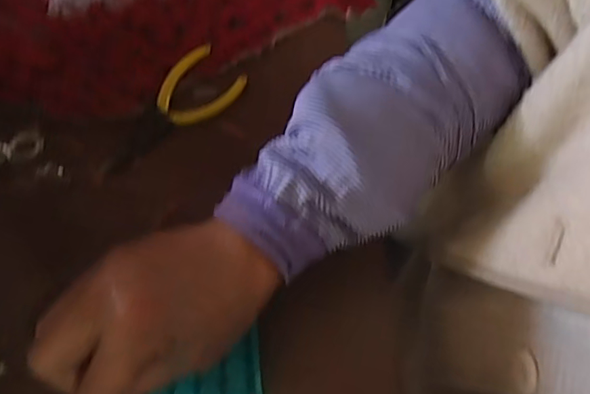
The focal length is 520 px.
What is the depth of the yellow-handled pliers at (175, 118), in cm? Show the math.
Edge pixels: (103, 174), (246, 76)
Actual size parallel to the image plane ~ 12.9 cm
Apparent size = sqrt((246 - 103)**2 + (174 - 76)**2) = 173 px
Depth = focal length * actual size / apparent size = 520 * 12.9 / 173 = 38.8 cm
